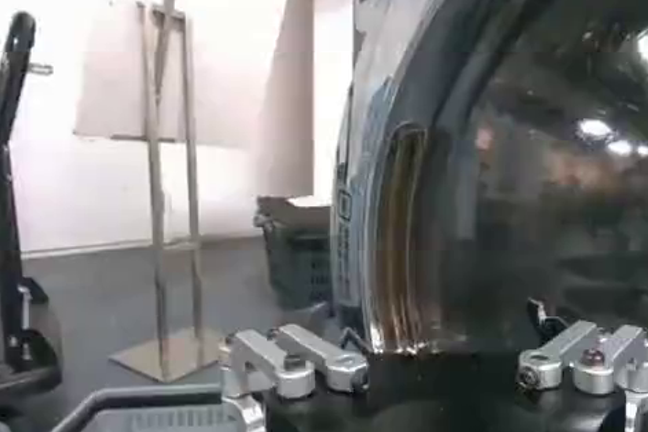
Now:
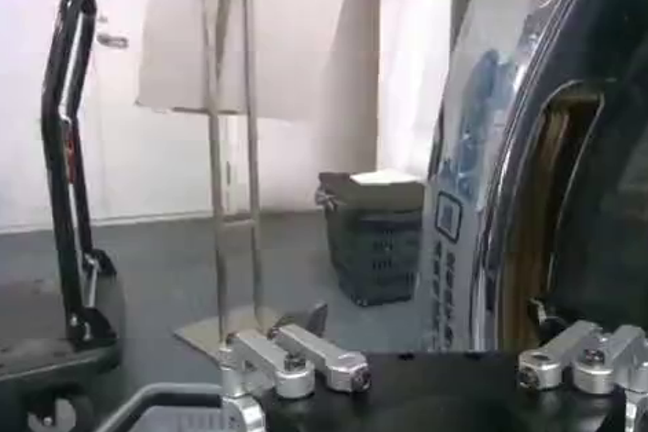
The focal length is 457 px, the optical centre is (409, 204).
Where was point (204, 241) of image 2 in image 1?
[142, 268]
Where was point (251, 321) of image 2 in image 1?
[192, 342]
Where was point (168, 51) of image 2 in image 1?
[107, 83]
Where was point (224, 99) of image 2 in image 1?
[164, 127]
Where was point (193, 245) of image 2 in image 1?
[127, 274]
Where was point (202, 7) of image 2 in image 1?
[142, 42]
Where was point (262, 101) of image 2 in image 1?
[200, 129]
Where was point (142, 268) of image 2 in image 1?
[73, 299]
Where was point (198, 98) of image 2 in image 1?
[137, 126]
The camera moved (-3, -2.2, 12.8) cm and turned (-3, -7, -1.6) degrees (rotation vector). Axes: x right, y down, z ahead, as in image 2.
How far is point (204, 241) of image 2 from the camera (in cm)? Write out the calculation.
Match in image 1: (142, 268)
Lens distortion: small
Corrected for the turn = (142, 268) rotated by (3, 7, 1.6) degrees = (212, 234)
Parallax in x = 212 - 204 = 8 px, too small to triangulate
Depth ~ 254.9 cm
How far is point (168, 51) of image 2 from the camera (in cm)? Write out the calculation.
Match in image 1: (107, 83)
Lens distortion: small
Corrected for the turn = (107, 83) rotated by (3, 7, 1.6) degrees = (181, 59)
Parallax in x = 181 - 168 = 13 px
Pixels from centre = 181 - 409 = -228 px
Depth = (focal length * move right - pixels from centre * move ahead) / parallax = (457 * (-3) - (-228) * 12.8) / 13 = (-1371 - (-2918.4)) / 13 = 1547.4 / 13 = 119.0 cm
